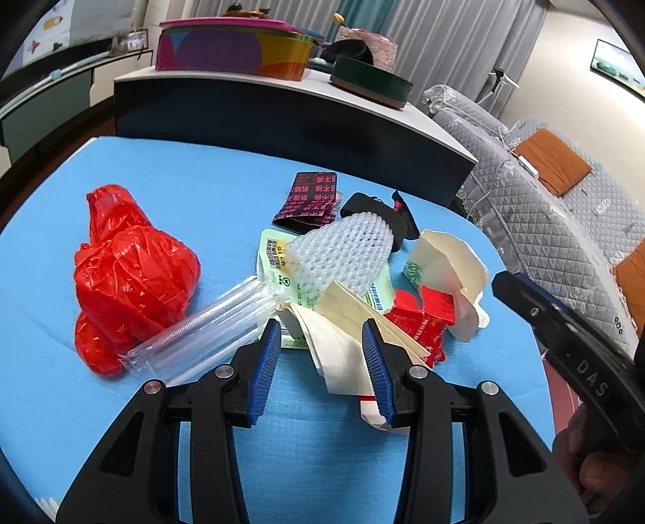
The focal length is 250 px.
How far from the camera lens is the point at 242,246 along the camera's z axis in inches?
7.80

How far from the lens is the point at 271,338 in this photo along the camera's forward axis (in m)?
0.099

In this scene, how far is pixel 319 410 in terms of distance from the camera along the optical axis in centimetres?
13.5

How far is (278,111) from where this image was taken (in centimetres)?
27.0

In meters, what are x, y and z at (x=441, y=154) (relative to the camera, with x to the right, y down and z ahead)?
(0.173, -0.157, 0.308)

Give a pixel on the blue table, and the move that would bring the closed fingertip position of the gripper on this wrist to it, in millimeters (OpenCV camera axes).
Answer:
(182,193), offset (-142, -105, 85)

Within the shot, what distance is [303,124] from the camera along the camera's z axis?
0.285 m

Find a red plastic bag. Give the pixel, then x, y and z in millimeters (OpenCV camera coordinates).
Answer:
[129,274], at (-89, 5, 89)

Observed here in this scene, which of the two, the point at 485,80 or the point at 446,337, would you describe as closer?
the point at 446,337

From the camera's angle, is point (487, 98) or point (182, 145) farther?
point (487, 98)

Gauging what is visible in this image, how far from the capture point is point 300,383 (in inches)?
5.63

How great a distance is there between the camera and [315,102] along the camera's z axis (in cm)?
26.3

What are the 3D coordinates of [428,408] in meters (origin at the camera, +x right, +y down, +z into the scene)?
(0.030, 0.042, 0.057)

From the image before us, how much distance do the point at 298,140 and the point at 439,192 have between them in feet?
0.756

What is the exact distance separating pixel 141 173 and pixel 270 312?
9.02 inches

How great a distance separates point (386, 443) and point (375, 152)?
1.076 ft

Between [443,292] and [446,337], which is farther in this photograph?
[446,337]

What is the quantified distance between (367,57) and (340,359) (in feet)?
2.488

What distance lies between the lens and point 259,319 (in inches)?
5.85
